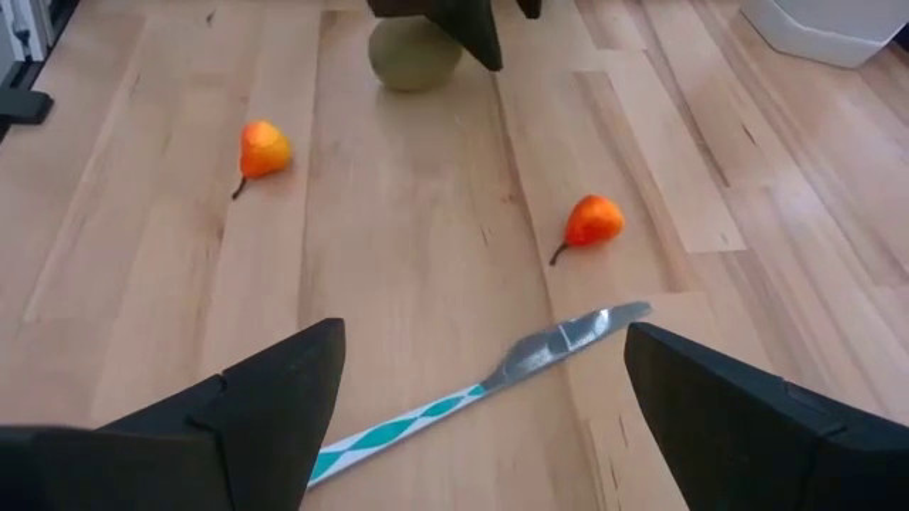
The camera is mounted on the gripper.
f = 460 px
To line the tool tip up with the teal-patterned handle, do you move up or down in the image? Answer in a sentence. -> For the jaws to point directly at the teal-patterned handle, the camera frame direction is down.
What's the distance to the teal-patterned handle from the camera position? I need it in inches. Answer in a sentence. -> Relative to the camera, the teal-patterned handle sits at a depth of 8.0 inches.
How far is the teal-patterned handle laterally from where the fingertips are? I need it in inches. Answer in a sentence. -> Measured left/right from the fingertips, the teal-patterned handle sits 2.2 inches left.
